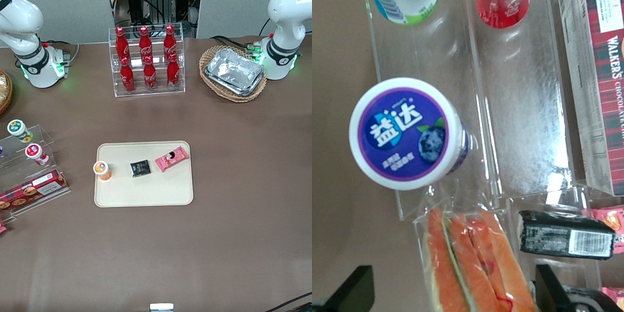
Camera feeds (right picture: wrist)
**Question:** Give the vertical distance between the gripper's pointing direction and the biscuit box near x=608, y=86 in the hand-mounted camera view. (in cm)
**Answer:** up 12

**Question:** In the approach direction, what's the distance between the fingertips and the biscuit box near x=608, y=86 (cm)? Leave out the unit.
**Answer:** 10

**Question:** Is the blue-lidded cup near x=405, y=133 sitting left or right of the fingertips?
**Answer:** left

